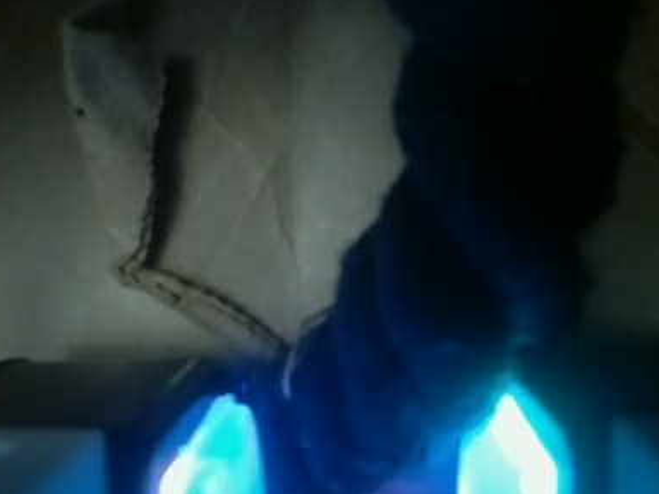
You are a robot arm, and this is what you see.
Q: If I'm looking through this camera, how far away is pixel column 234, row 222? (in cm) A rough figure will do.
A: It's about 7 centimeters away.
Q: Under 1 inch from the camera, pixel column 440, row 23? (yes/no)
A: no
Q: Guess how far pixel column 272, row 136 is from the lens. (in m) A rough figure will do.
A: That's 0.07 meters.
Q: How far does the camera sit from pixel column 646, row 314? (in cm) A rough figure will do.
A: Estimated at 6 centimeters.
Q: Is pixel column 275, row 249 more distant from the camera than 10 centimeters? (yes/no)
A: no
